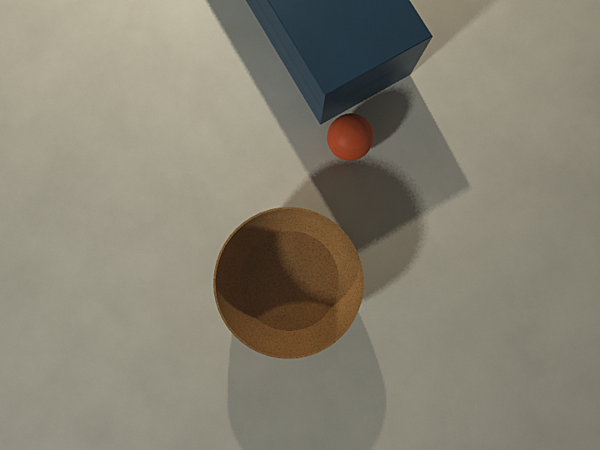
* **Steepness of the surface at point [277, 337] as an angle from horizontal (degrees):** 63
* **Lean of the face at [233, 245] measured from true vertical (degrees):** 16
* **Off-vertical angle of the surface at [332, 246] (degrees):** 29
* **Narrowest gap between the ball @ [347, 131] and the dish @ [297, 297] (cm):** 5.8
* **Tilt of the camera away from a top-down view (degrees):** 6
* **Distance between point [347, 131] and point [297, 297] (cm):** 14.5
